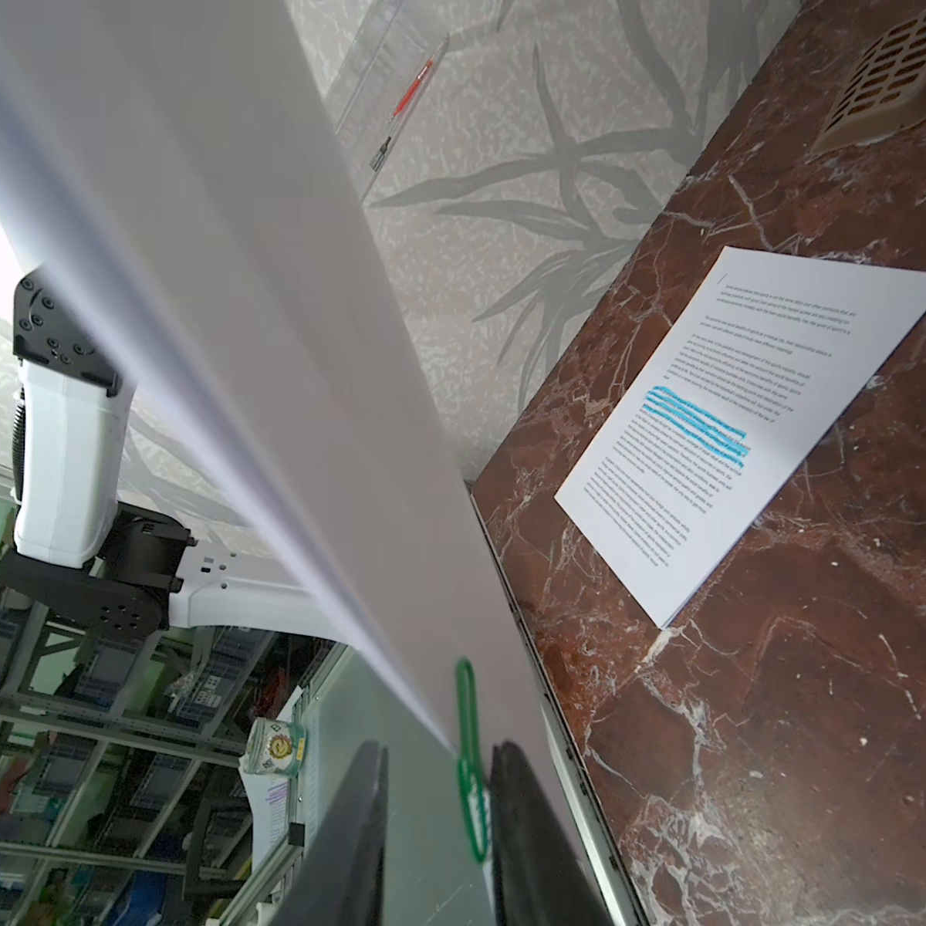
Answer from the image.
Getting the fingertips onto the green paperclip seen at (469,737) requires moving 0.2 in to the right, 0.4 in up and 0.1 in back.
